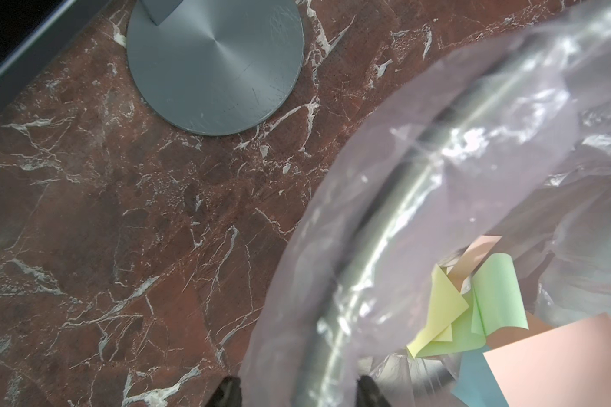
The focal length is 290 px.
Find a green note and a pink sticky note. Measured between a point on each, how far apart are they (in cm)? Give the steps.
Green note: at (494, 282), depth: about 21.9 cm
Pink sticky note: at (579, 389), depth: about 16.9 cm
Difference across the image: about 5.1 cm
Depth difference = 21.9 - 16.9 = 5.0 cm
Distance = sqrt(difference across the image^2 + depth difference^2) = sqrt(5.1^2 + 5.0^2) = 7.1 cm
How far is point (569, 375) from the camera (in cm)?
17.2
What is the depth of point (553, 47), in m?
0.060
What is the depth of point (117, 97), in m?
0.335
